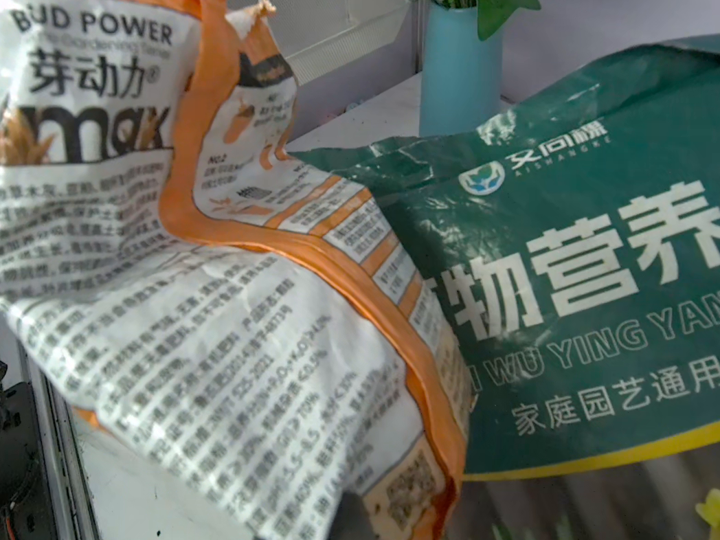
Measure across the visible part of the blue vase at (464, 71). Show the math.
Physical size ≈ 8.1 cm
Edges: (423, 69), (500, 73)
Size in the image = √((500 − 423)² + (73 − 69)²) = 77 px
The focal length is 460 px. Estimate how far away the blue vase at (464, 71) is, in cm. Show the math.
Distance = focal length × physical size / size in the image = 460 × 8.1 / 77 = 48.4 cm
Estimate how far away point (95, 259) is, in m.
0.09
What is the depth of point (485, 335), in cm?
19.1
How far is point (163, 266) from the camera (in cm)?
10.1
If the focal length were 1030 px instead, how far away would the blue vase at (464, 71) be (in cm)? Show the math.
Distance = focal length × physical size / size in the image = 1030 × 8.1 / 77 = 108.4 cm
